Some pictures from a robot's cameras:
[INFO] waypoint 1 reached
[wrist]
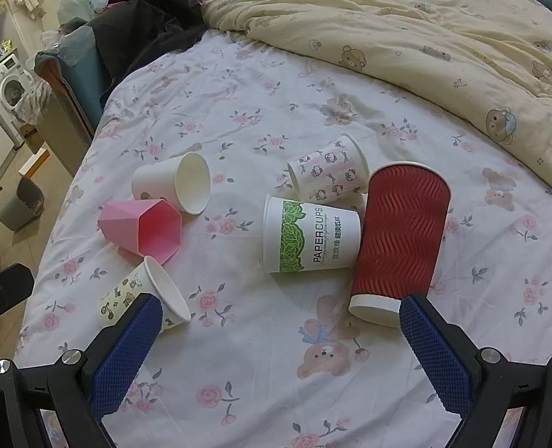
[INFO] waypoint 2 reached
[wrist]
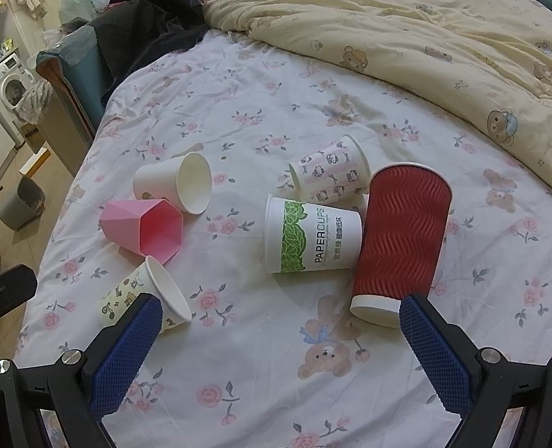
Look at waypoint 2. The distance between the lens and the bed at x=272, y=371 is 22.0 cm.
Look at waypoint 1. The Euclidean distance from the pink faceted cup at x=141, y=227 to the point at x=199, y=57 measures 56.4 cm.
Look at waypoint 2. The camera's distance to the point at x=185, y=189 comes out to 30.9 cm.
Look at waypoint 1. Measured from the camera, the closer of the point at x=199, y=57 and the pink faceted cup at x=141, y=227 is the pink faceted cup at x=141, y=227.
